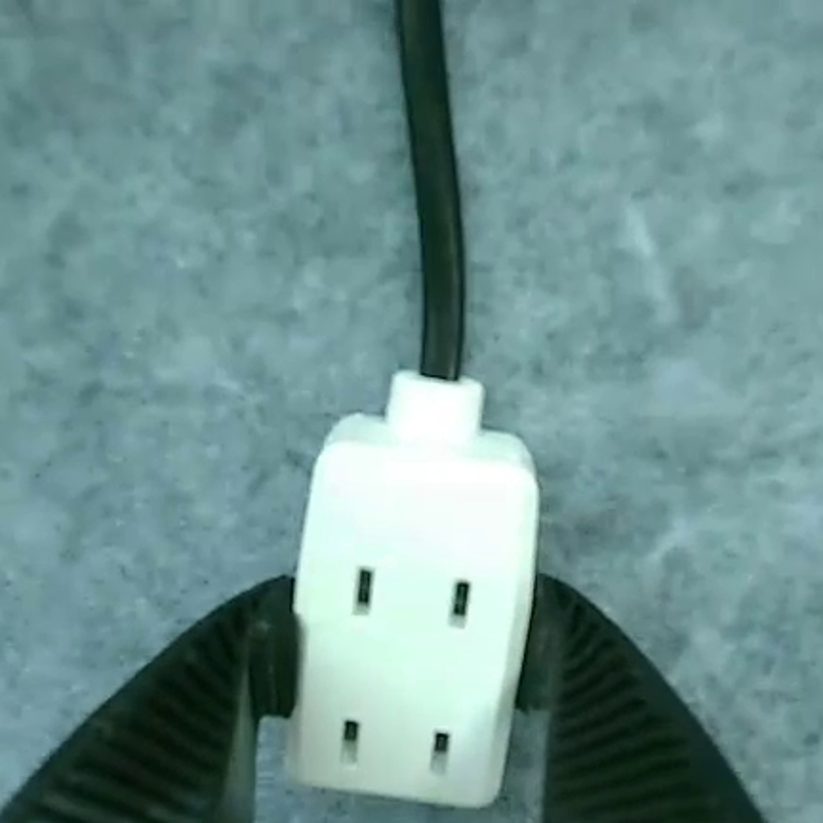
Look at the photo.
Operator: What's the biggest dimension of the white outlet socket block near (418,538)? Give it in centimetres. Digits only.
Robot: 5.6
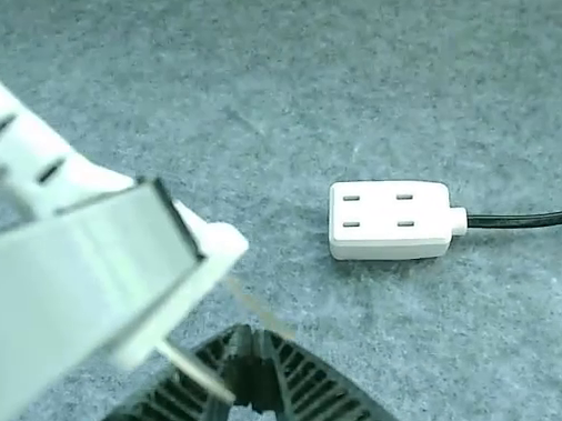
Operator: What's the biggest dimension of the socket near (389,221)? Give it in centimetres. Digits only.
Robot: 5.7
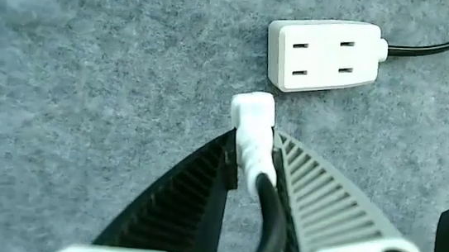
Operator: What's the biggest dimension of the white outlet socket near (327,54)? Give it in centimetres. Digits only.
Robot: 6.0
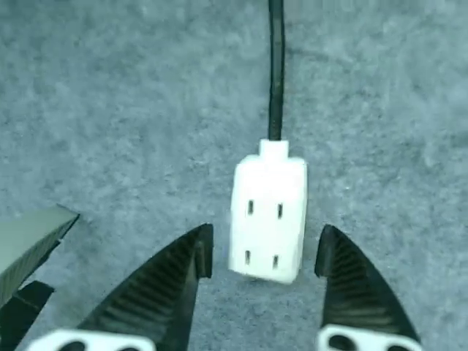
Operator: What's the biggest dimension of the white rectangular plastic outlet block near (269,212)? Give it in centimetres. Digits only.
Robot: 5.8
